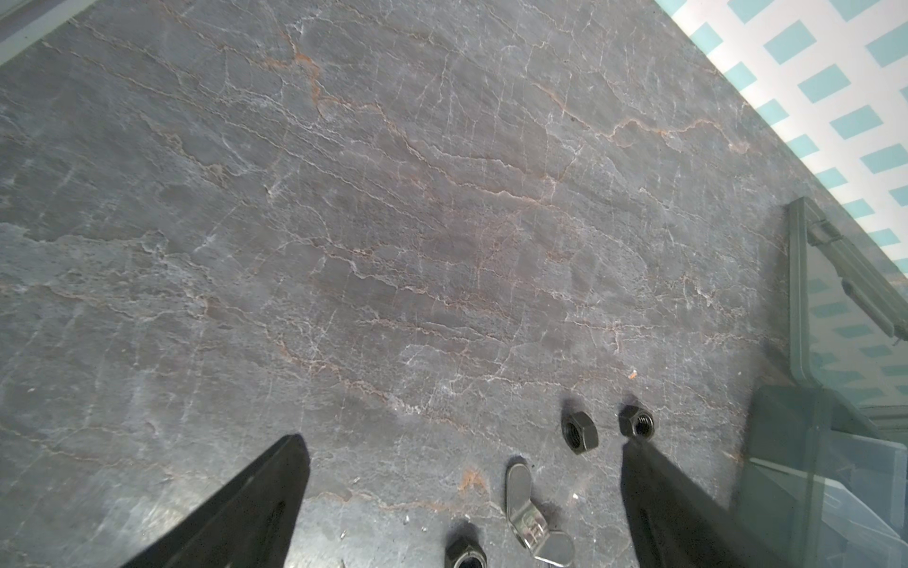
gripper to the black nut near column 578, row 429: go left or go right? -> right
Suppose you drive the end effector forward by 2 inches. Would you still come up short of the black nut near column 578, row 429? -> Yep
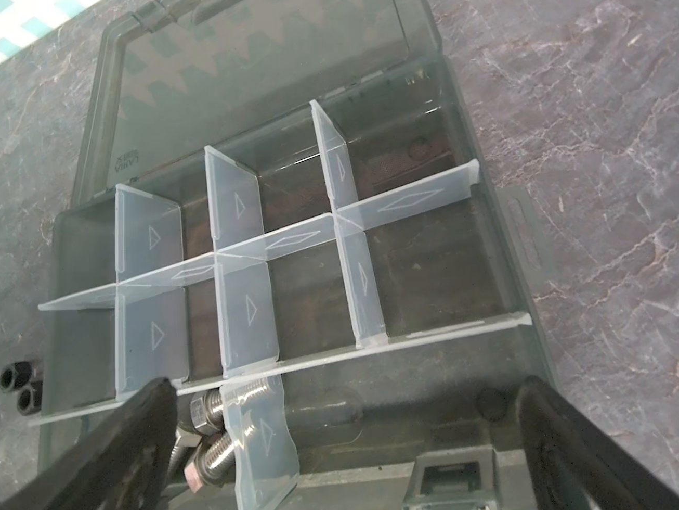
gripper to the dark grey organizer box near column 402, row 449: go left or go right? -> right
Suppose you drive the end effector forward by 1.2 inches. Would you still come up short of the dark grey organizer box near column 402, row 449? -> Yep
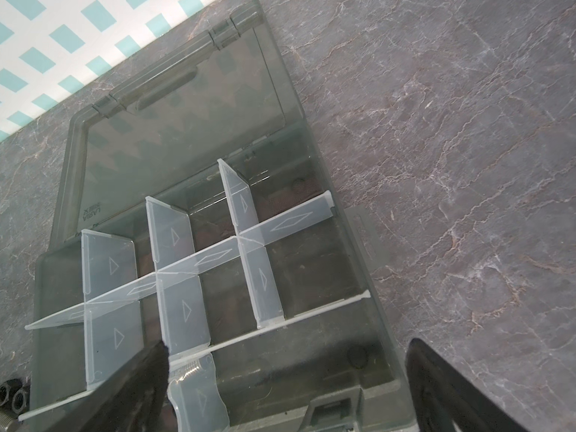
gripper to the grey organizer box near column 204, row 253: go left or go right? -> left
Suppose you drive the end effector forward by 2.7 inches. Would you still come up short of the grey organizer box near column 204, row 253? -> Yep
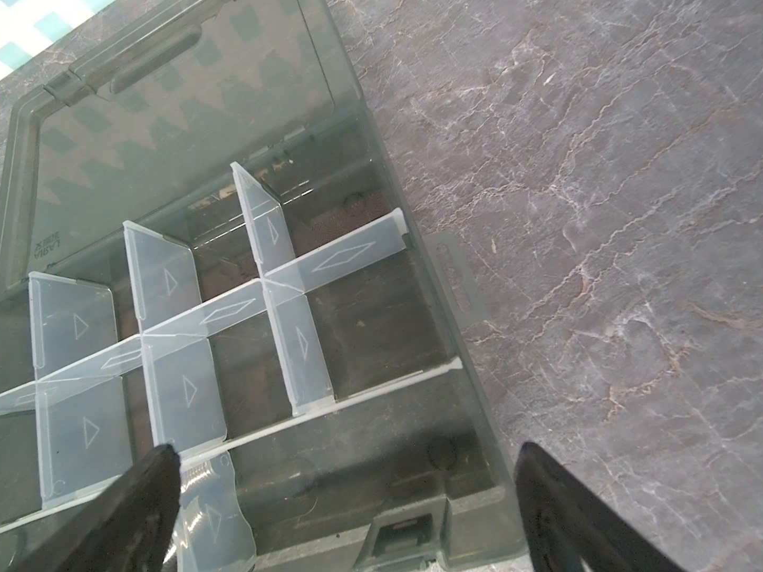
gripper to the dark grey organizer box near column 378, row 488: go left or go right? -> right
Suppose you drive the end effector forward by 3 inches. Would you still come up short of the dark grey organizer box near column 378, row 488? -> Nope
